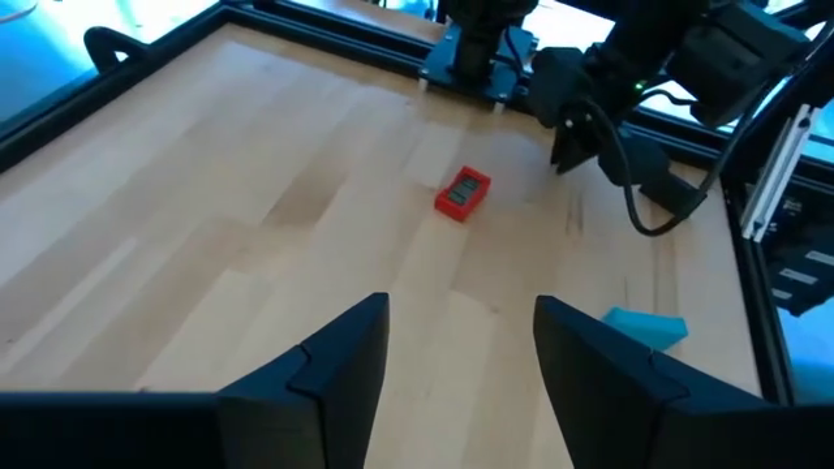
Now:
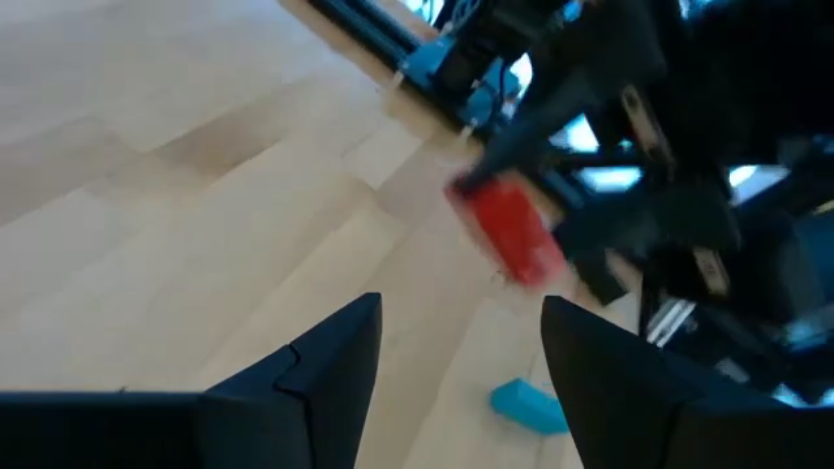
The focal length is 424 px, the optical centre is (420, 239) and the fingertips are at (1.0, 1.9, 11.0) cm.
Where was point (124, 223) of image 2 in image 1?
[265, 282]
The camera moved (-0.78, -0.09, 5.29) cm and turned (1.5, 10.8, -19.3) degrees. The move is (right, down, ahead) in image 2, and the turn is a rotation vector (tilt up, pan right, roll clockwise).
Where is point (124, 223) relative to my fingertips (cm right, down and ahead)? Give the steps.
In image 1: (265, 282)
Lens distortion: small, but the shift is too small to rely on once the turn is undone
Depth ~ 27.5 cm
Right of the camera ~ -19.5 cm
Down from the camera ~ -1.0 cm
Offset = (right, down, depth) - fingertips = (-19.5, -1.0, 27.5) - (1.0, 1.9, 11.0) = (-20.5, -2.9, 16.5) cm
Between the fingers? no
